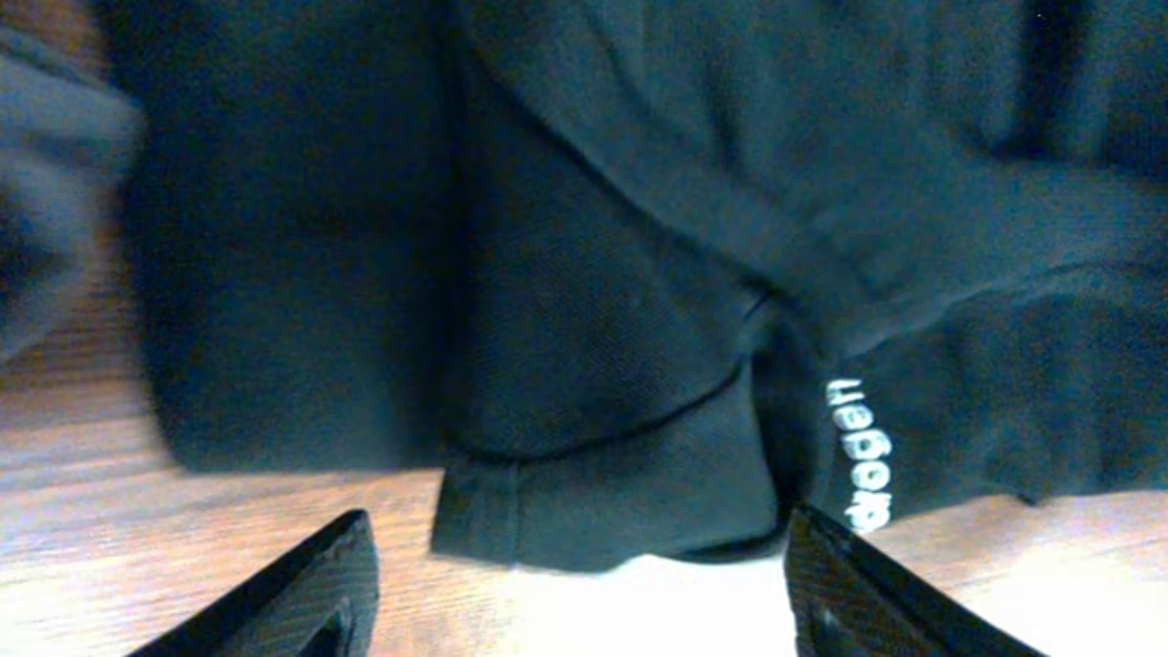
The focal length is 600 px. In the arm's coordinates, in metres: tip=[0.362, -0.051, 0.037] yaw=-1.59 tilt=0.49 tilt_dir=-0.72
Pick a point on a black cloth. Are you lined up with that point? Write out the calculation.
Black cloth: at (411, 312)
Spot straight below the gripper: (515, 453)
Gap right in the image ≈ -0.024 m
Gap up in the image ≈ 0.034 m
Image right, in the arm's axes = (cos(yaw), sin(yaw)) = (cos(-1.59), sin(-1.59)) = (-0.019, -1.000)
Image up, in the arm's axes = (-sin(yaw), cos(yaw)) = (1.000, -0.019)
Move = gap right × image right + gap up × image up = -0.024 × (-0.019, -1.000) + 0.034 × (1.000, -0.019) = (0.034, 0.023) m
Target = tip + move = (0.362, -0.051) + (0.034, 0.023) = (0.396, -0.028) m
Distance to move = √(0.034² + 0.023²) = 0.041 m
Lined up (within 0.02 m)? 0.041 ≥ 0.02, so no
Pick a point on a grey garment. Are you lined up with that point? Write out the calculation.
Grey garment: at (70, 121)
Spot straight below the gripper: (515, 453)
Gap right in the image ≈ -0.081 m
Gap up in the image ≈ 0.068 m
Image right, in the arm's axes = (cos(yaw), sin(yaw)) = (cos(-1.59), sin(-1.59)) = (-0.019, -1.000)
Image up, in the arm's axes = (-sin(yaw), cos(yaw)) = (1.000, -0.019)
Move = gap right × image right + gap up × image up = -0.081 × (-0.019, -1.000) + 0.068 × (1.000, -0.019) = (0.070, 0.080) m
Target = tip + move = (0.362, -0.051) + (0.070, 0.080) = (0.432, 0.029) m
Distance to move = √(0.070² + 0.080²) = 0.106 m
Lined up (within 0.02 m)? 0.106 ≥ 0.02, so no
